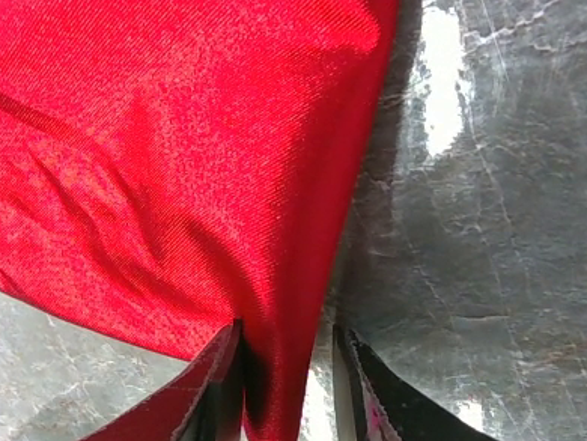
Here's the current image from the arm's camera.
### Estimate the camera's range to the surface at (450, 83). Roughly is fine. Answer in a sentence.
The depth at the surface at (450, 83) is 11 cm.

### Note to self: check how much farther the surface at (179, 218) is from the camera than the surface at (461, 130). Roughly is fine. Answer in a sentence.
The distance from the camera to the surface at (179, 218) minus the distance to the surface at (461, 130) comes out to 4 cm.

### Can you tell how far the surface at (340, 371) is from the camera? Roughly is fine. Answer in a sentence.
In camera coordinates, the surface at (340, 371) has a depth of 12 cm.

